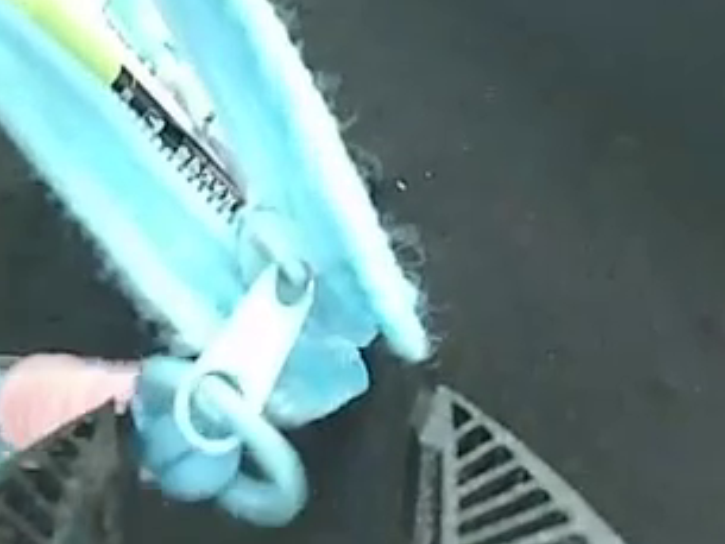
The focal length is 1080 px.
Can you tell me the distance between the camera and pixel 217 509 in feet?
0.924

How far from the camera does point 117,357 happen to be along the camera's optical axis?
28.4cm

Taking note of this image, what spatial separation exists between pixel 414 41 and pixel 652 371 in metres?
0.132

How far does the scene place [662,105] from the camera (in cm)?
40.2

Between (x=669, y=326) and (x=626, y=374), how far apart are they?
0.084ft

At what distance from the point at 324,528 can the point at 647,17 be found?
0.237m

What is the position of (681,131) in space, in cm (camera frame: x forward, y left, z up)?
(40.1, -11.2, 5.0)

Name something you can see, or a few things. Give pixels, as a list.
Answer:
- zipper slider (279,269)
- small pink tag (53,390)

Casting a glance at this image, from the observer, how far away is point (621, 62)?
40.3 cm

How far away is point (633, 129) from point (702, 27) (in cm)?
6.4

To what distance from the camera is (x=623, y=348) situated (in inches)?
13.85

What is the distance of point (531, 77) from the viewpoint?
38.4 cm

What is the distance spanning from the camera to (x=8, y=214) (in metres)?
0.287

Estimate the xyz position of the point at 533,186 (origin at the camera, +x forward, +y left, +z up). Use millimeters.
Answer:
(364, -56, 28)

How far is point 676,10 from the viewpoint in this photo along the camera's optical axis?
16.75 inches
